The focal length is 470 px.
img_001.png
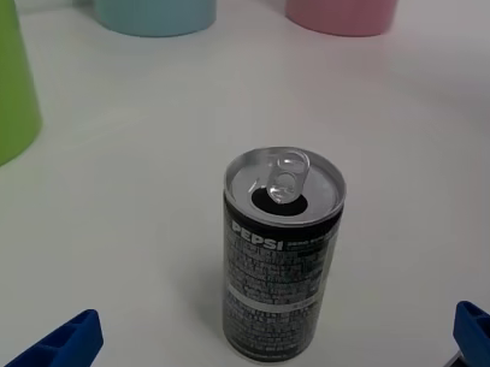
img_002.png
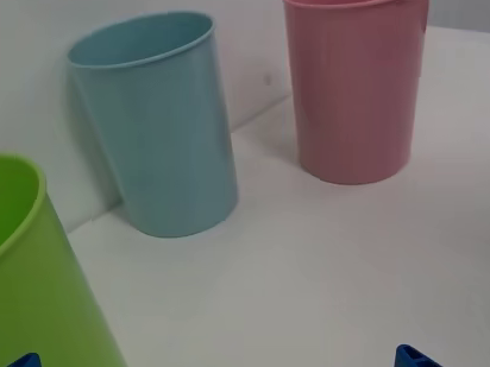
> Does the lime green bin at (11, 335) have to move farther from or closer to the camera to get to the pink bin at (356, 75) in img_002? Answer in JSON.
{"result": "farther"}
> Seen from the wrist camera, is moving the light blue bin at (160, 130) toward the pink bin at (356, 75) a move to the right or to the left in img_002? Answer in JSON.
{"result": "right"}
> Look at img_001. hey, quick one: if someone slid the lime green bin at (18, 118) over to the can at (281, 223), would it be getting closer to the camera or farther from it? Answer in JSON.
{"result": "closer"}
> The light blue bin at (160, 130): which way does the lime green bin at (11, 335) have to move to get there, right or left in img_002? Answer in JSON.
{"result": "right"}
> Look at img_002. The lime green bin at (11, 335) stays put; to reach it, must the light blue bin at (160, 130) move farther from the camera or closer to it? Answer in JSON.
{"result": "closer"}
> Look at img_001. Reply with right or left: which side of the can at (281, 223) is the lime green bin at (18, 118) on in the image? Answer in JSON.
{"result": "left"}
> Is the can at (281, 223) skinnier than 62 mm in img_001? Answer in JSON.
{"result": true}
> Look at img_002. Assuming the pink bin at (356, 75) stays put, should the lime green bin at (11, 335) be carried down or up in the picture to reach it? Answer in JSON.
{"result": "up"}
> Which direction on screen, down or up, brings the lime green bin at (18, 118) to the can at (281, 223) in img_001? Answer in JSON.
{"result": "down"}
